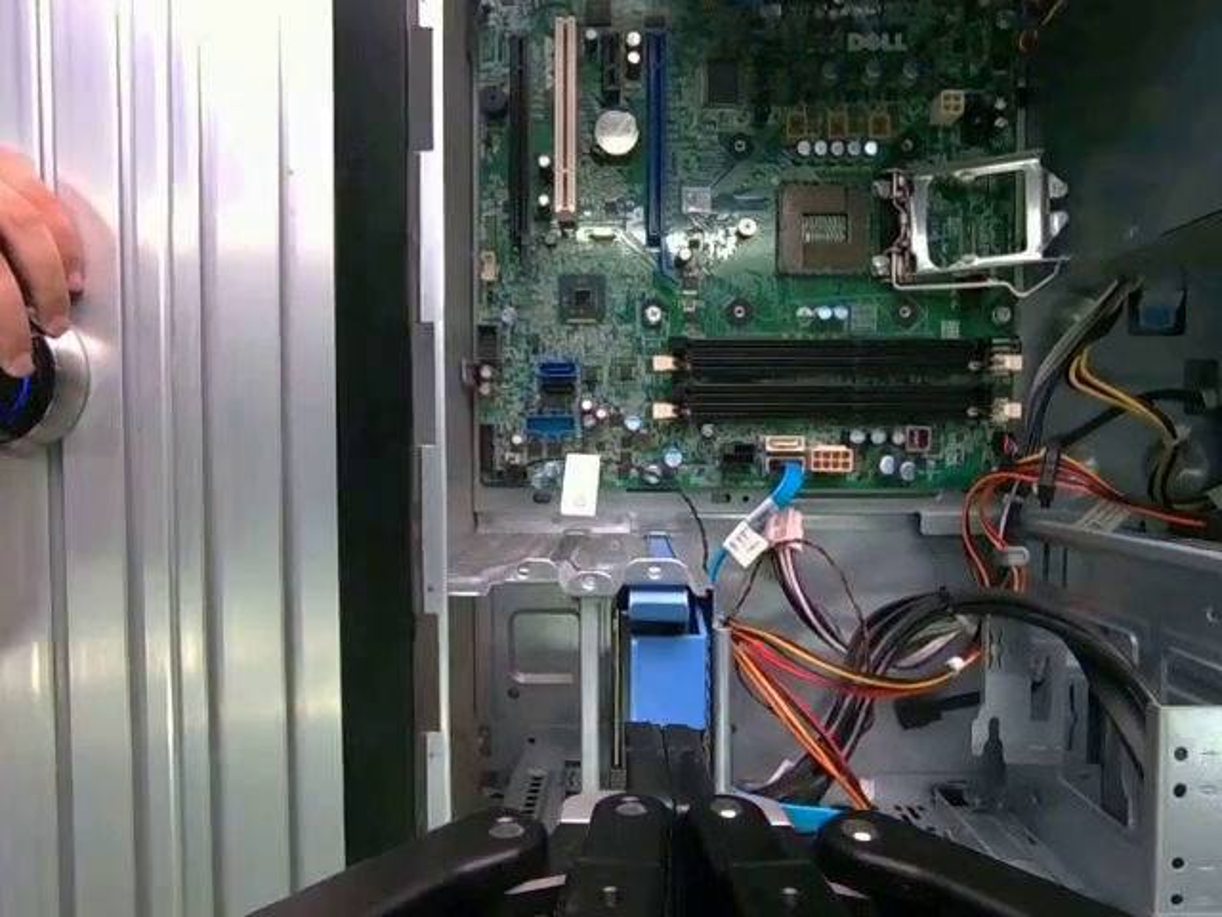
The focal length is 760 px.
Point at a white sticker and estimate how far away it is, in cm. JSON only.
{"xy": [583, 469], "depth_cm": 29.0}
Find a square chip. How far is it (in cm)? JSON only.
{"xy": [825, 218], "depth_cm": 34.0}
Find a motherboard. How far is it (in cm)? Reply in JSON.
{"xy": [694, 319], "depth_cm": 34.2}
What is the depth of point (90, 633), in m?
0.372
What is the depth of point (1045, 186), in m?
0.313
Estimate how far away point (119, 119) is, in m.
0.363
